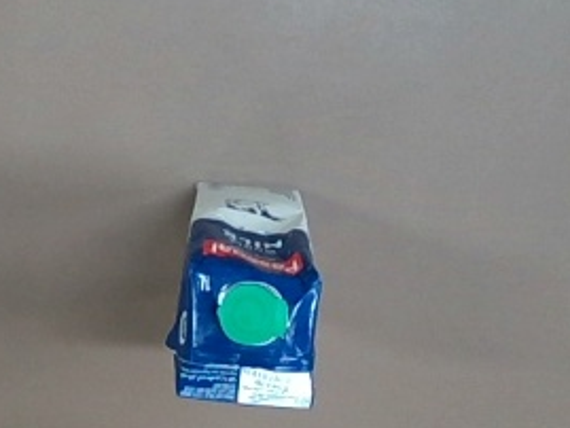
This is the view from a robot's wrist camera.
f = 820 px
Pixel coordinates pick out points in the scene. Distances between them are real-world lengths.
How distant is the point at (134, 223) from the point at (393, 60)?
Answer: about 22.1 cm
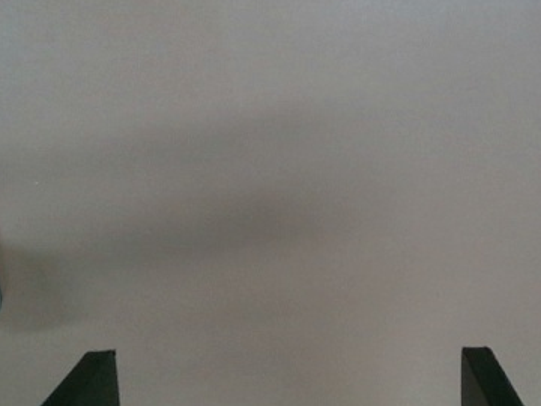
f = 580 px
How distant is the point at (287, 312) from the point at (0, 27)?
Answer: about 42.4 cm
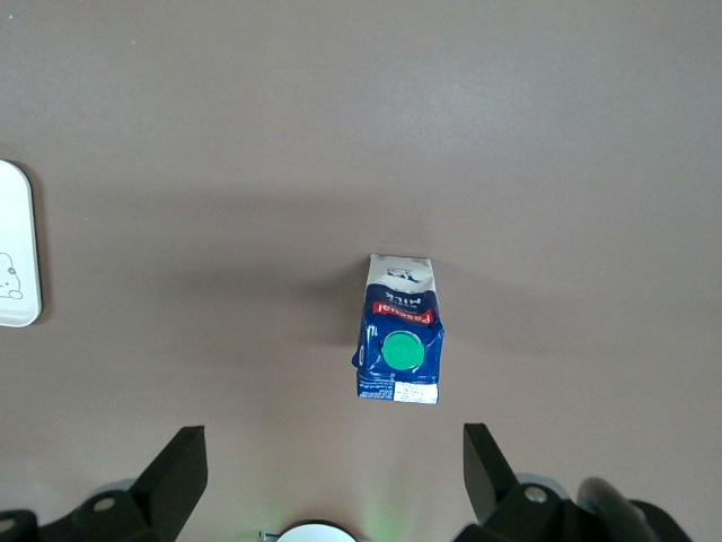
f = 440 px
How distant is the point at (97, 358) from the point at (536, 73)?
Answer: about 67.3 cm
